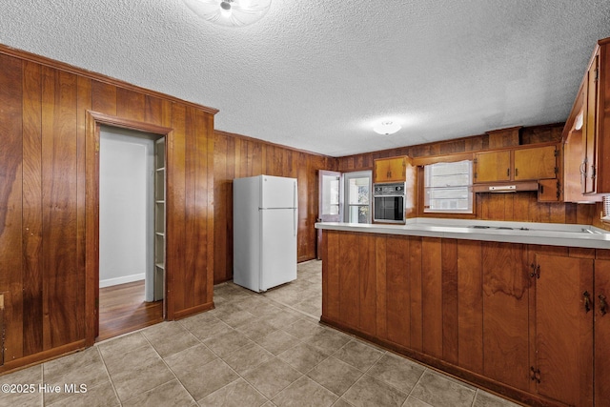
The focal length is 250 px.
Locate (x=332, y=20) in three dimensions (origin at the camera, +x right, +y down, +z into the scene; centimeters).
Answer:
(17, -117, 162)

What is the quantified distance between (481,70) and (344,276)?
2.25 m

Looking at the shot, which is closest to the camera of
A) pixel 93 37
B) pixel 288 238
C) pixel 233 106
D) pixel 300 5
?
pixel 300 5

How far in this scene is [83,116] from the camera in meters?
2.27

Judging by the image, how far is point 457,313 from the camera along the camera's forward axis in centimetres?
189

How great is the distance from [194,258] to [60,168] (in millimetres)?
1471

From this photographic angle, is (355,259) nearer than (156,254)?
Yes

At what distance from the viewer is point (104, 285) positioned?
3.87m

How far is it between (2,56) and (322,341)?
3.48 m

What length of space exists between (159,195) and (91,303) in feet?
4.66

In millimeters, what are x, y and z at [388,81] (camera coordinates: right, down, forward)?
(799, -1170, 2430)

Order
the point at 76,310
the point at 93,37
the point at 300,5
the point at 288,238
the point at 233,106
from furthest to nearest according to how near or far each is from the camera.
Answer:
the point at 288,238 → the point at 233,106 → the point at 76,310 → the point at 93,37 → the point at 300,5

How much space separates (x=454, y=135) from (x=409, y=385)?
3968mm

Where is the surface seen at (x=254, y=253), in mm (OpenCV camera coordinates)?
(-738, 731, 3736)

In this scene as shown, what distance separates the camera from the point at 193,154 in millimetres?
2961

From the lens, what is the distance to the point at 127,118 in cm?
249

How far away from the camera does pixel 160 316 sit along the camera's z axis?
9.45ft

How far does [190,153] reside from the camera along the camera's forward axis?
294 cm

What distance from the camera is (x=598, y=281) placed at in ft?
4.66

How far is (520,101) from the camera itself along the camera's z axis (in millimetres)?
2879

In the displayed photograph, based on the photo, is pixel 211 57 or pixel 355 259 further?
pixel 355 259

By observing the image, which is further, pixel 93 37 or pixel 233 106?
pixel 233 106

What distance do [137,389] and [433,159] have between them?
195 inches
